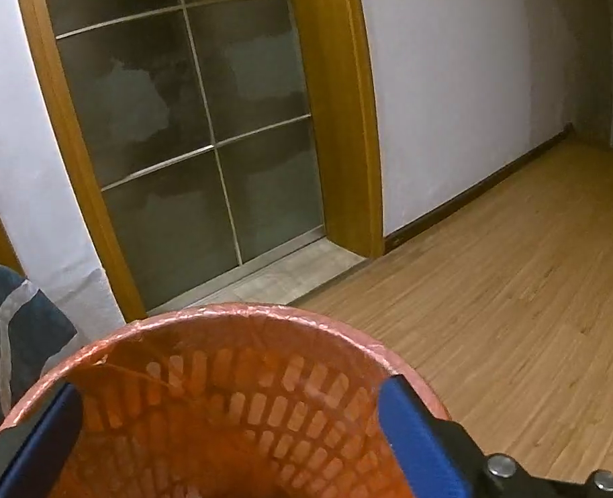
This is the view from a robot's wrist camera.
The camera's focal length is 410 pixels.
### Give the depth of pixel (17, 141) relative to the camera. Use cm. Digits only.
74.6

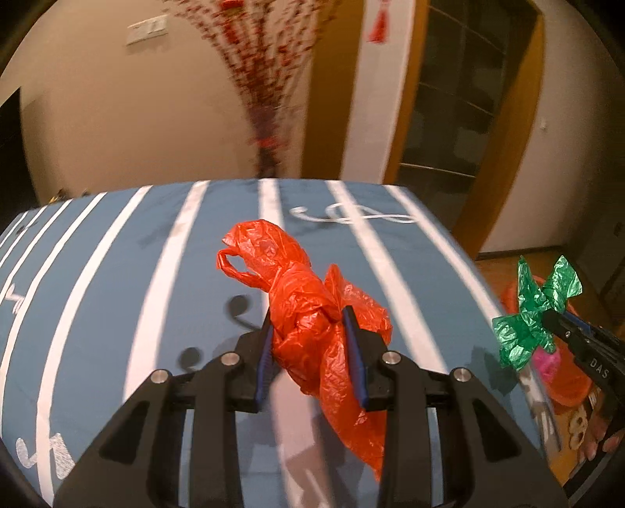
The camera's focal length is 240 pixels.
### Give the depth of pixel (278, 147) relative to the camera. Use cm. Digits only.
50.6

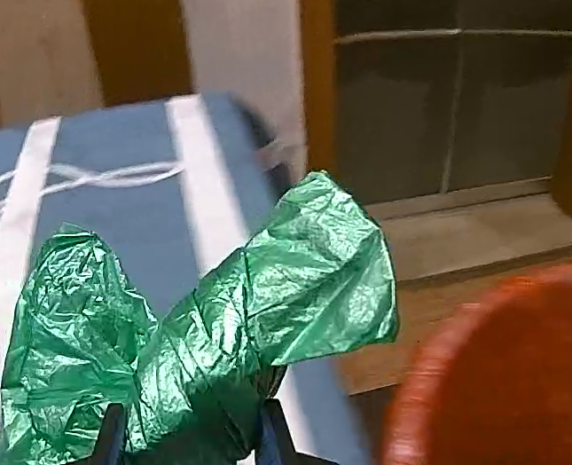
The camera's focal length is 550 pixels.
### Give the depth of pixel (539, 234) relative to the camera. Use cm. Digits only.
156.1

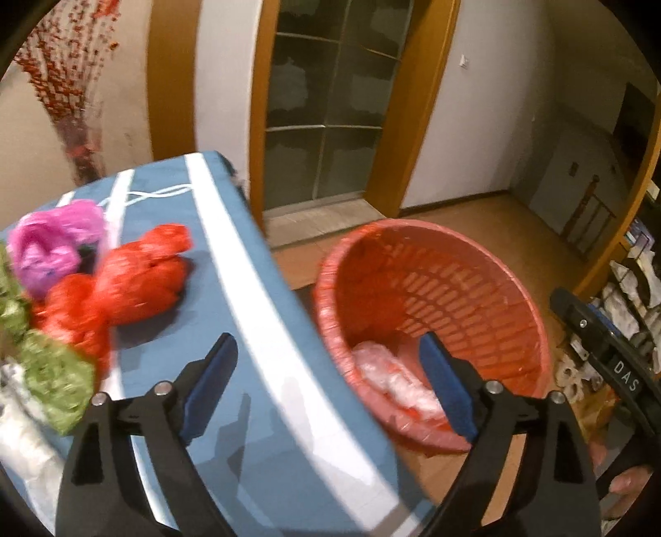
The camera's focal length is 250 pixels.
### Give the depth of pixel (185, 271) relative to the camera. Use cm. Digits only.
18.0

